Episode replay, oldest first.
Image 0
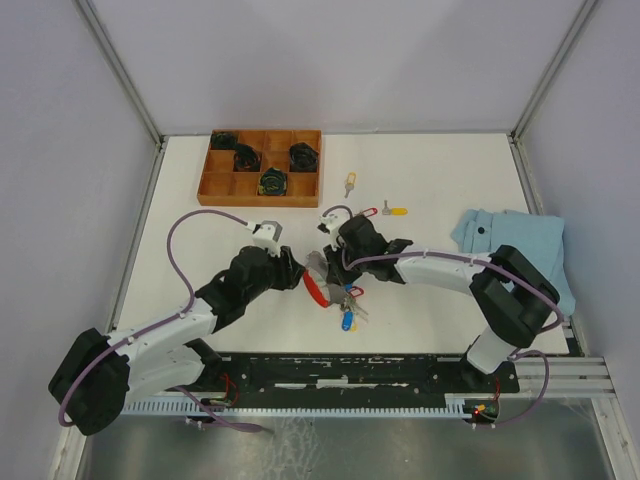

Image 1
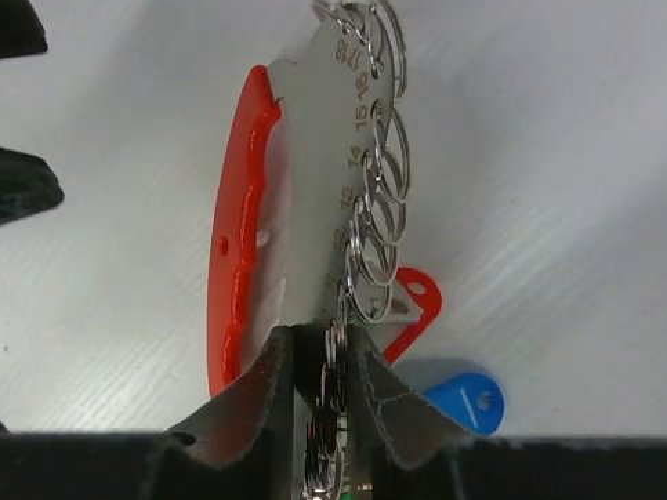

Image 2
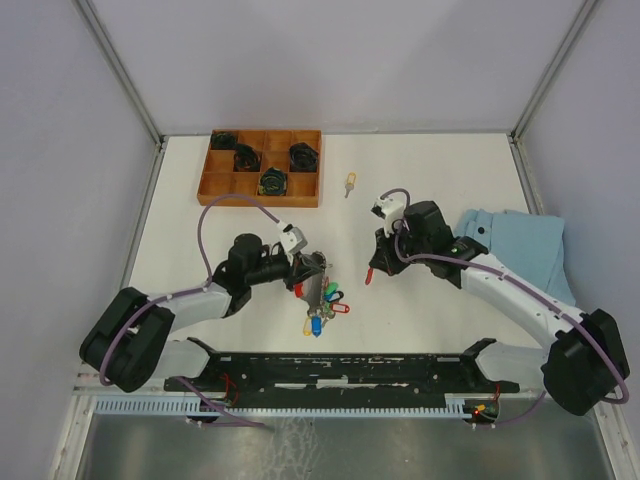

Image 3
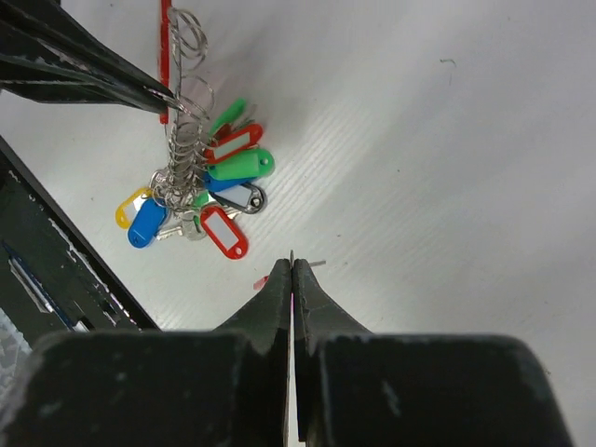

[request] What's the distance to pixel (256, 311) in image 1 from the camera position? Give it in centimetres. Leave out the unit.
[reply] 18.0
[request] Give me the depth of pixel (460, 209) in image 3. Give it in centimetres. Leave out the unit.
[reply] 23.9
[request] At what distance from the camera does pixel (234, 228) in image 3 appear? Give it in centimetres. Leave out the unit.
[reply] 28.6
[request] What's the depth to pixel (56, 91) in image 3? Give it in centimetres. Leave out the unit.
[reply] 19.4
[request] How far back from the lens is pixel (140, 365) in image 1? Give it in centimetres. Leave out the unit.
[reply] 21.7
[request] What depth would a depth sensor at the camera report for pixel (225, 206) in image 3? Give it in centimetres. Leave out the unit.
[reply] 28.6
